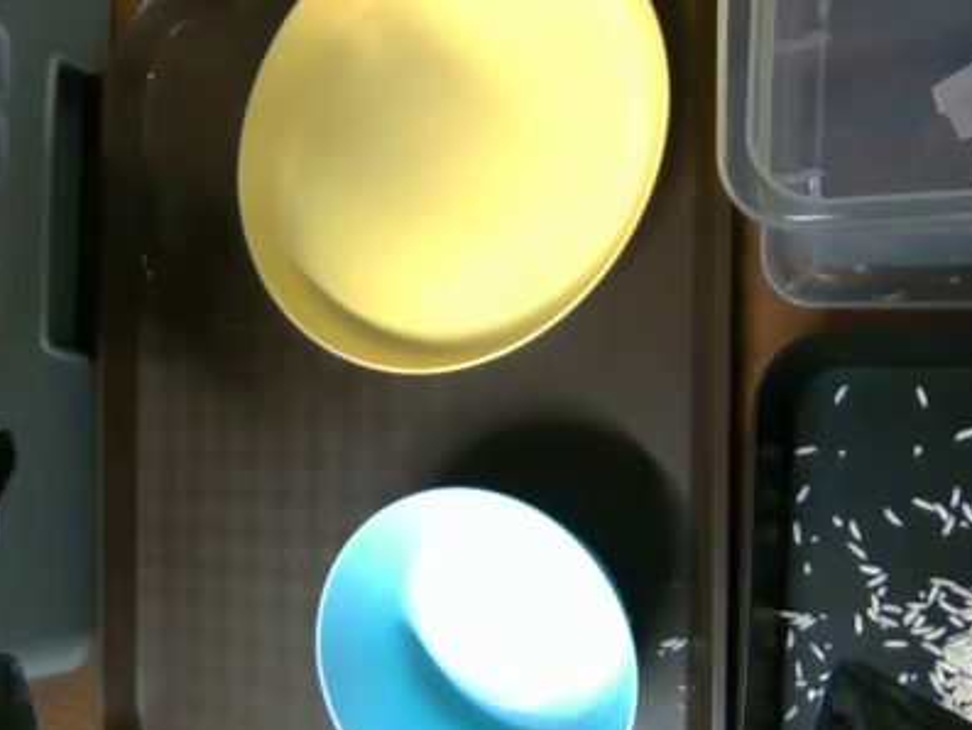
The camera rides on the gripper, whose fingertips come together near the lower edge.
Do you know how far the fingertips are from the light blue bowl seen at [478, 662]? I need it in centimetres. 23.5
Needed: the hand-frame displacement taking the fingertips to the yellow plate seen at [456, 126]. I need it in centimetres. Use signs: + is right and up and forward. [+1.6, +5.2, +27.8]
